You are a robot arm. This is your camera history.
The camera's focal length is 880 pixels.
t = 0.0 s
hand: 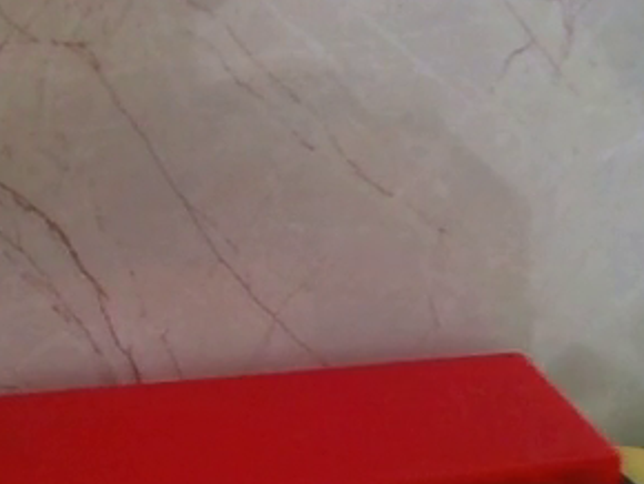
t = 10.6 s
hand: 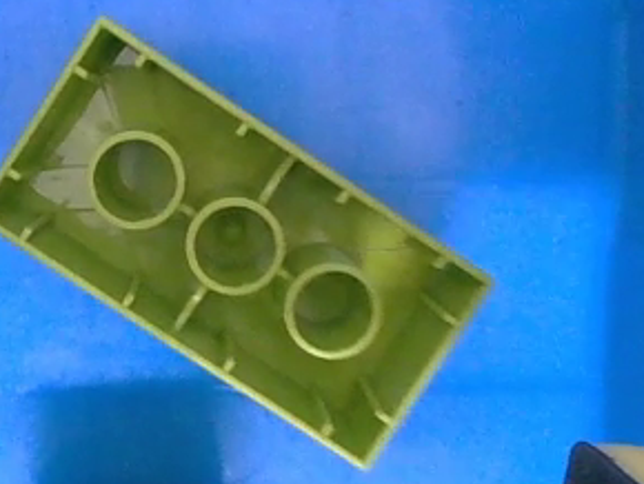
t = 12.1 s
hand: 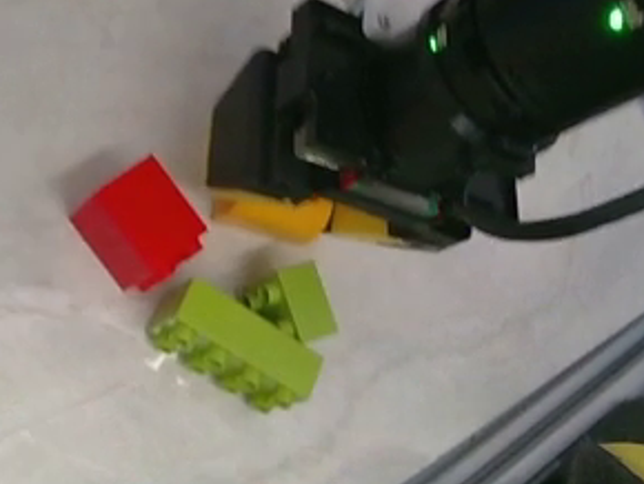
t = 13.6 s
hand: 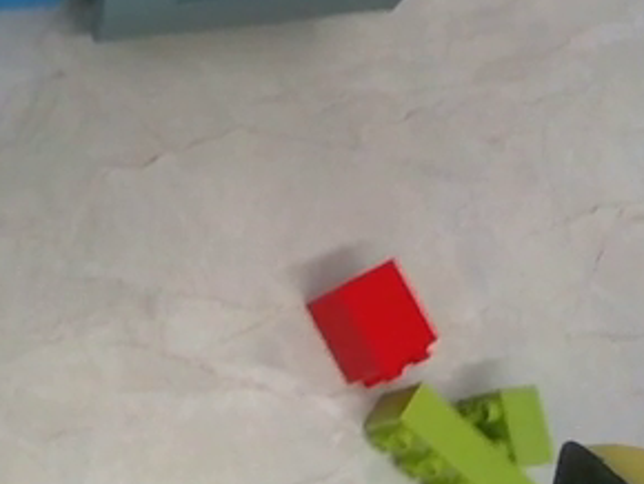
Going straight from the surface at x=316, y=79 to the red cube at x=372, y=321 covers 12.9cm.
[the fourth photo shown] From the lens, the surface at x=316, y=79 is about 42.1cm away.
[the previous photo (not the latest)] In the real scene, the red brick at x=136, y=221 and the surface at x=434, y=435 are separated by 17.7cm, point to point.
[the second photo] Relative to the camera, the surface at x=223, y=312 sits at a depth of 12.9cm.
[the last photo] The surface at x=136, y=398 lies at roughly 33.7cm from the camera.
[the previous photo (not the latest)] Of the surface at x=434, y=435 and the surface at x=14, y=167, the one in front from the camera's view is the surface at x=14, y=167.
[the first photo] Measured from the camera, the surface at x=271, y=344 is 9.6cm away.
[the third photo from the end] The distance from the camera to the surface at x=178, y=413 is 14.1cm.
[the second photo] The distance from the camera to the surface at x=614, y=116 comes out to 14.1cm.
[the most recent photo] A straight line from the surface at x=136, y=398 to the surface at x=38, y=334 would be 4.5cm long.
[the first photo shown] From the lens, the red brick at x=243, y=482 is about 7.7cm away.
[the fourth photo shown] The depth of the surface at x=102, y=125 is 36.4cm.
